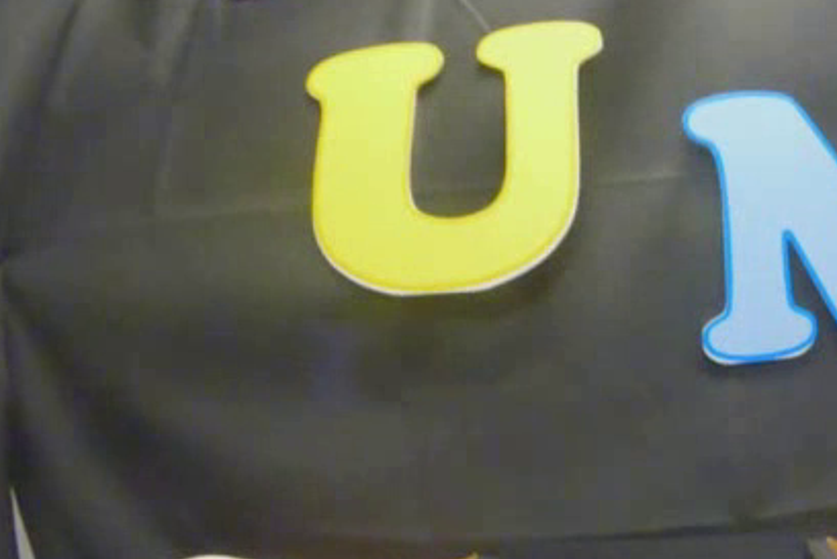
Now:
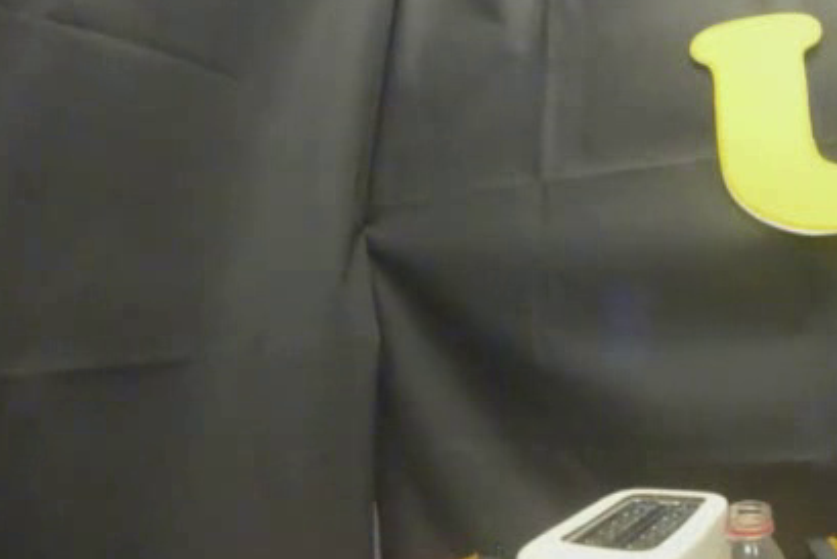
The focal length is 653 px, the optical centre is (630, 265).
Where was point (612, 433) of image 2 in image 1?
[215, 494]
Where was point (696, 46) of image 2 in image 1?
[313, 77]
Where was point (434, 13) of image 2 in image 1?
[99, 33]
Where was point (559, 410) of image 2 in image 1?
[167, 467]
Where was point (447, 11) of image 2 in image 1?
[109, 32]
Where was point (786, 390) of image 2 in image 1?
[370, 463]
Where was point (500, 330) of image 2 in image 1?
[109, 382]
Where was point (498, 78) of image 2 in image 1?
[135, 107]
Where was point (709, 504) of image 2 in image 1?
out of view
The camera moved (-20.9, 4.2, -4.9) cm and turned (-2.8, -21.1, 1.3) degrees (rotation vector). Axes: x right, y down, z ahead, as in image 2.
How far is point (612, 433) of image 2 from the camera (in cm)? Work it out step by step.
Same point in image 1: (215, 494)
Lens distortion: too large to triangulate
Depth ≈ 81.6 cm
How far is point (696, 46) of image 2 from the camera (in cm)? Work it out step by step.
Same point in image 1: (313, 77)
Lens distortion: too large to triangulate
Depth ≈ 85.2 cm
